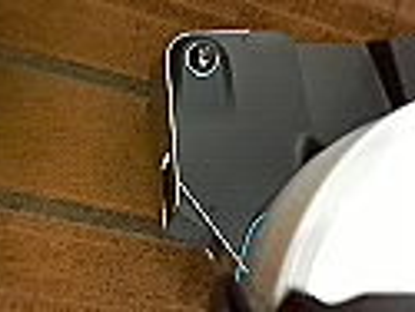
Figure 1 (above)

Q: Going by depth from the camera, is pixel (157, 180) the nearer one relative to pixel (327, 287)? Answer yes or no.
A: no
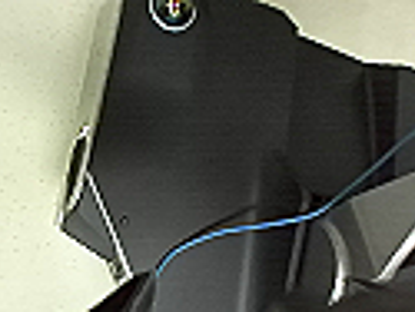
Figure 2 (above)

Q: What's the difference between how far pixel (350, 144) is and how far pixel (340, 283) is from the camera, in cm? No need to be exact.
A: 19
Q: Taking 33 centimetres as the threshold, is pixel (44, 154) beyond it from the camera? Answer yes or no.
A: yes
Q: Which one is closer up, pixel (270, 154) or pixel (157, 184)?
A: pixel (157, 184)
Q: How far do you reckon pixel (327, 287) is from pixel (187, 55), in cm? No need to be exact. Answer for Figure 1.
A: 39
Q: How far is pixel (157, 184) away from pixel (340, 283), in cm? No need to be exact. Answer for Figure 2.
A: 19
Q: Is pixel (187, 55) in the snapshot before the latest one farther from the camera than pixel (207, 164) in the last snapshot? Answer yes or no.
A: yes
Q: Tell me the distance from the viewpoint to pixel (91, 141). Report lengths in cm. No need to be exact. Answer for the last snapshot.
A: 29
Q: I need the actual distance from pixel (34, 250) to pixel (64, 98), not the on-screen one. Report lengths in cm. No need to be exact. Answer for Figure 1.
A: 35
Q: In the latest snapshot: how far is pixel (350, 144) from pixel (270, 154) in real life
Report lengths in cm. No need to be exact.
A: 18
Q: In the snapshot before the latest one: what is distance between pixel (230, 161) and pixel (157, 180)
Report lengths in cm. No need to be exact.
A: 26
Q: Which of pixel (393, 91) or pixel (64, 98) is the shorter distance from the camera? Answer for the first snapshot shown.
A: pixel (393, 91)
